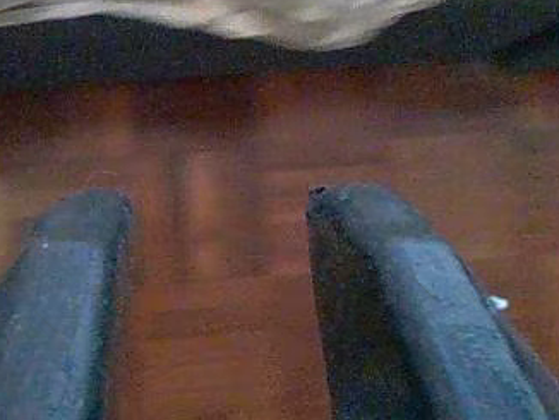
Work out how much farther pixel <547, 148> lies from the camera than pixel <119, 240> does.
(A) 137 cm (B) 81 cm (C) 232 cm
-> B
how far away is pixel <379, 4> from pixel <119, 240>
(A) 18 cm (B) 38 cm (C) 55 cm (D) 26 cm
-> B
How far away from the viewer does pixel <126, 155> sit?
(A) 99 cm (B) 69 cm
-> B
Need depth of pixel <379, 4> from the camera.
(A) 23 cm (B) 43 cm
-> B
